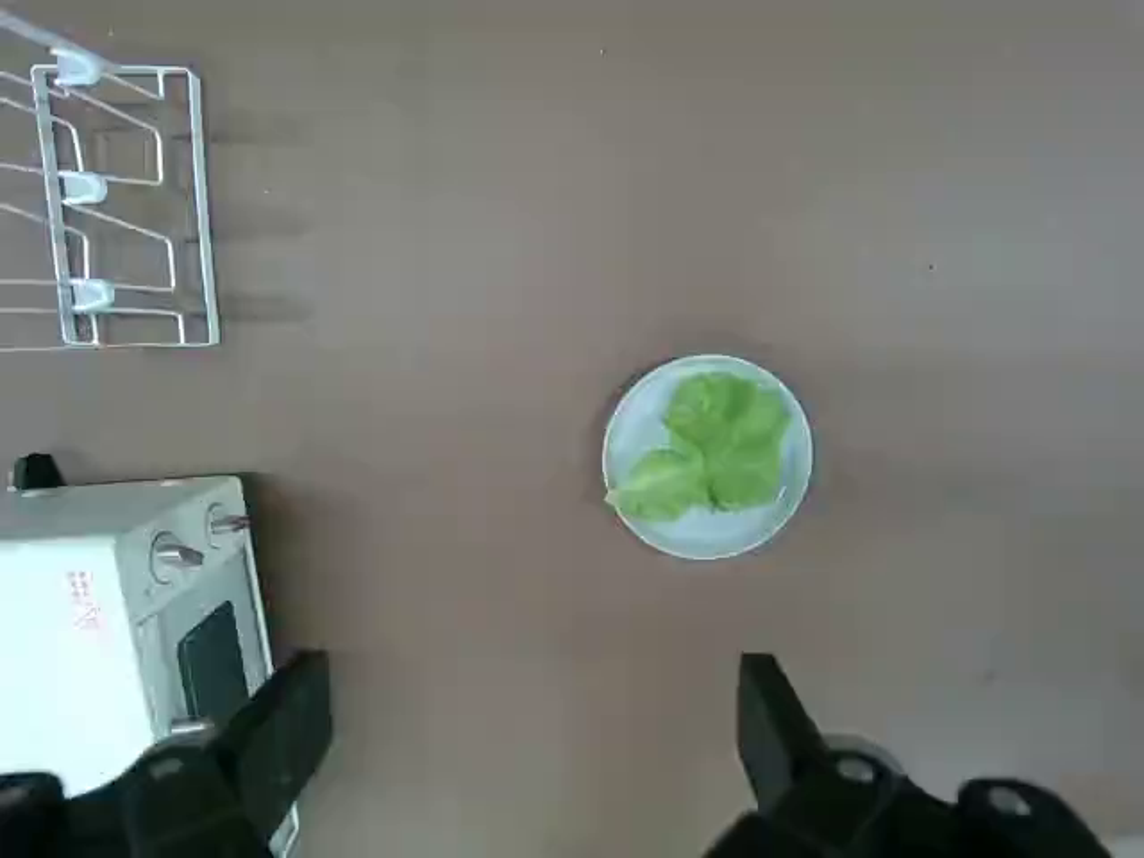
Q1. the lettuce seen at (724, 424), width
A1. I'd estimate 11.2 centimeters.

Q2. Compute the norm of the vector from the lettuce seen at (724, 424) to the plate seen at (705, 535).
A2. Just about 10.5 centimeters.

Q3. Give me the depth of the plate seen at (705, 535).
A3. Looks like 64.0 centimeters.

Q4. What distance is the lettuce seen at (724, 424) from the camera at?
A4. Its depth is about 61.9 centimeters.

